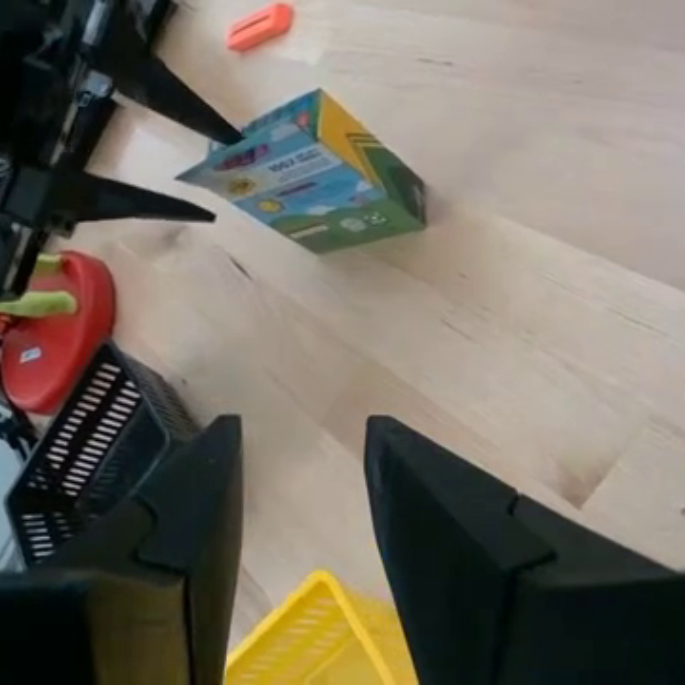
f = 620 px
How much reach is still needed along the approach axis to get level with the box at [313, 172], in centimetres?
20.0 cm.

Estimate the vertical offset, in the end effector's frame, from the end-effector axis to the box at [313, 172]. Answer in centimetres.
Up by 2.8 cm.

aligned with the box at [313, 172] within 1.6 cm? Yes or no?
no

